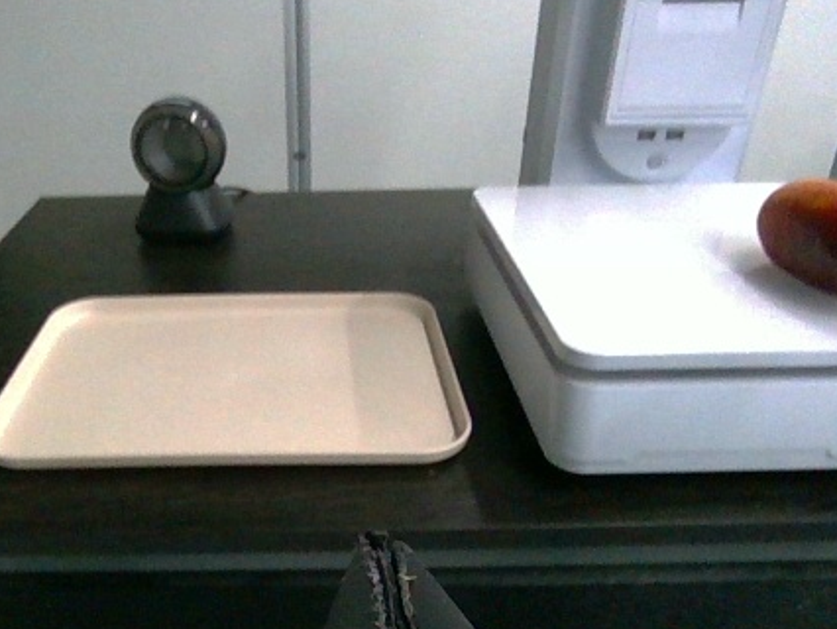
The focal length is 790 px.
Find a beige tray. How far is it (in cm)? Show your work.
Pixel: (283, 376)
Endpoints: (8, 382), (454, 377)
Span in the image = √((454 - 8)² + (382 - 377)²) = 446 px
Real span ≈ 30.0 cm
Distance from the camera = focal length · real span / span in the image = 790 · 30.0 / 446 = 53.1 cm
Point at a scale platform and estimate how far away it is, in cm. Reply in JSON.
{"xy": [615, 390], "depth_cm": 39.9}
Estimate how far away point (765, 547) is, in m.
0.418
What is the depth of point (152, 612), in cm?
44.4
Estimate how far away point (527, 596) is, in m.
0.433
